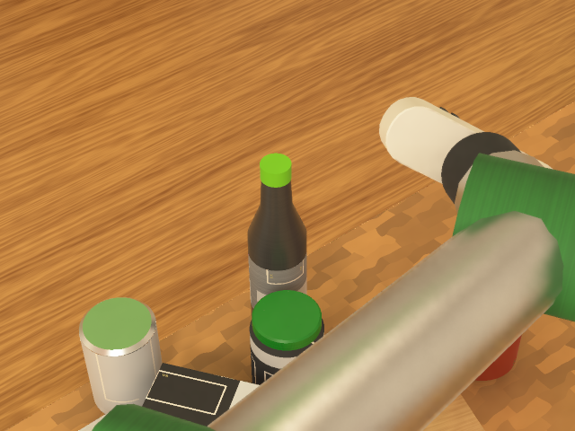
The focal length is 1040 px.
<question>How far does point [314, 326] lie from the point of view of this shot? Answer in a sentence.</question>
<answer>The camera is separated from point [314, 326] by 98.9 cm.</answer>
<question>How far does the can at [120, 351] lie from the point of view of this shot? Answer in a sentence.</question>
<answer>The camera is separated from the can at [120, 351] by 97.4 cm.</answer>
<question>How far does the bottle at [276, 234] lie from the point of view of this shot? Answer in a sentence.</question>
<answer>The camera is separated from the bottle at [276, 234] by 101.3 cm.</answer>
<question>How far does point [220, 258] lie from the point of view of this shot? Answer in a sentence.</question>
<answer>The camera is separated from point [220, 258] by 205.9 cm.</answer>
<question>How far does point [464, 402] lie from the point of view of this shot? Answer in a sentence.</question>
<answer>The camera is separated from point [464, 402] by 106.0 cm.</answer>
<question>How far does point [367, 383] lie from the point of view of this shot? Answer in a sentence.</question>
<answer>The camera is separated from point [367, 383] by 48.6 cm.</answer>
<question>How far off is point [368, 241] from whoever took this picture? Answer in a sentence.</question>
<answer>The distance from the camera to point [368, 241] comes out to 122.9 cm.</answer>
